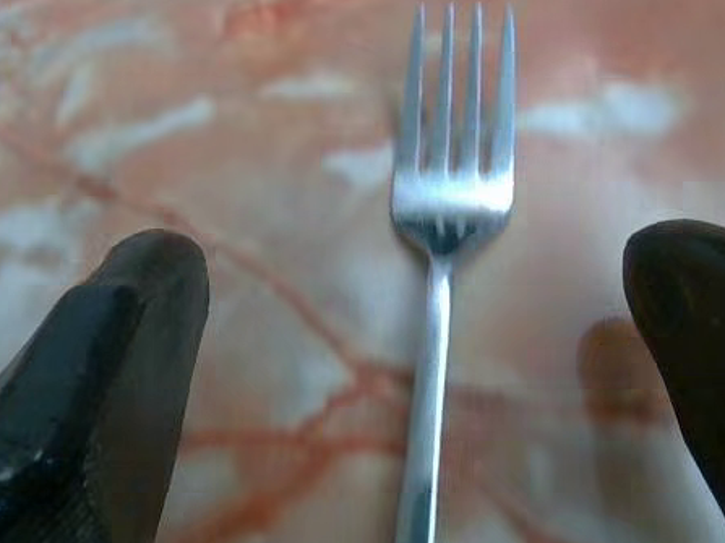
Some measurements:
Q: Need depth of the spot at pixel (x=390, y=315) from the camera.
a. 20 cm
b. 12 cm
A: b.
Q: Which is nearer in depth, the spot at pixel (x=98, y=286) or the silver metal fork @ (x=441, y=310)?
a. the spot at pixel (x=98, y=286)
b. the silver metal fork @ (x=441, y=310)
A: a.
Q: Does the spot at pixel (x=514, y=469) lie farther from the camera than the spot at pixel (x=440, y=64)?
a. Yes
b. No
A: b.
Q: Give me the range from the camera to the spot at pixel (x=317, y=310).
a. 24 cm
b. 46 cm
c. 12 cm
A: c.
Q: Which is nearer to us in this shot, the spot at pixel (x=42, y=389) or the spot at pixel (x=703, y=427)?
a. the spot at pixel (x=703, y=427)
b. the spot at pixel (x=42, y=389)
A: b.
